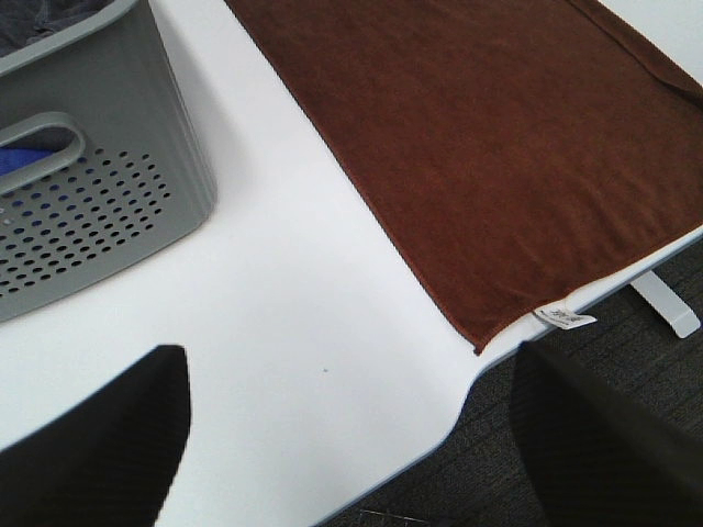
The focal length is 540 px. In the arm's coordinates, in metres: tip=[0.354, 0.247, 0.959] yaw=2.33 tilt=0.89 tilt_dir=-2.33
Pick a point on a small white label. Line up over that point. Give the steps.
Small white label: at (566, 318)
Spot straight below the gripper: (364, 490)
Error right in the image ≈ 0.139 m
Error up in the image ≈ 0.108 m
Image right, in the arm's axes = (cos(yaw), sin(yaw)) = (cos(2.33), sin(2.33)) = (-0.688, 0.725)
Image up, in the arm's axes = (-sin(yaw), cos(yaw)) = (-0.725, -0.688)
Move = error right * image right + error up * image up = 0.139 * (-0.688, 0.725) + 0.108 * (-0.725, -0.688) = (-0.174, 0.026) m
New position = tip + move = (0.354, 0.247) + (-0.174, 0.026) = (0.180, 0.273) m
Length of the move = sqrt((-0.174)^2 + 0.026^2) = 0.176 m
Lined up before the move (within 0.02 m)? 0.176 >= 0.02, so no
